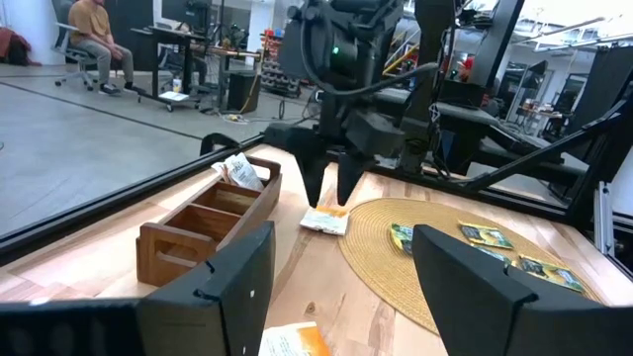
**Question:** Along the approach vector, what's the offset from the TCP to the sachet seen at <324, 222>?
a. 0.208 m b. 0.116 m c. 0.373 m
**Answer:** c. 0.373 m

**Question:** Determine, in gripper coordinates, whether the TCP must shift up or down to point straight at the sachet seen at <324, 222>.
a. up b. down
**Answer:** b. down

